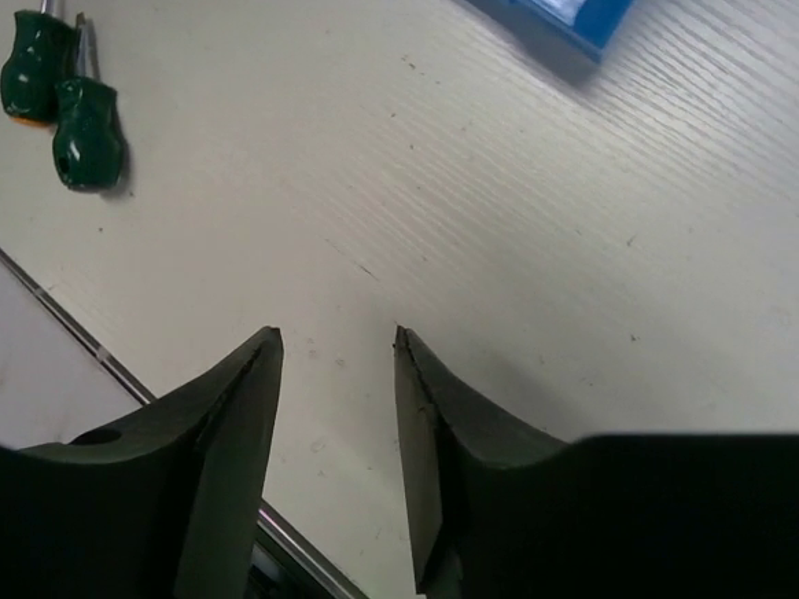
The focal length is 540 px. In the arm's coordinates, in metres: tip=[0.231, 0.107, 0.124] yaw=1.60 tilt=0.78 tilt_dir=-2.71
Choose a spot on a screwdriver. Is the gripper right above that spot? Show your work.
Screwdriver: pixel (40, 62)
Going straight down, the gripper lands at: (435, 274)
Gap right in the picture ≈ -0.214 m
Gap up in the picture ≈ 0.104 m
Picture right, in the arm's axes = (cos(yaw), sin(yaw)) = (cos(1.60), sin(1.60)) = (-0.029, 1.000)
Picture up, in the arm's axes = (-sin(yaw), cos(yaw)) = (-1.000, -0.029)
Move = gap right · picture right + gap up · picture up = -0.214 · (-0.029, 1.000) + 0.104 · (-1.000, -0.029) = (-0.098, -0.217) m
New position = tip + move = (0.231, 0.107) + (-0.098, -0.217) = (0.133, -0.110) m
Length of the move = √((-0.098)² + (-0.217)²) = 0.238 m
Lined up (within 0.02 m)? 0.238 ≥ 0.02, so no
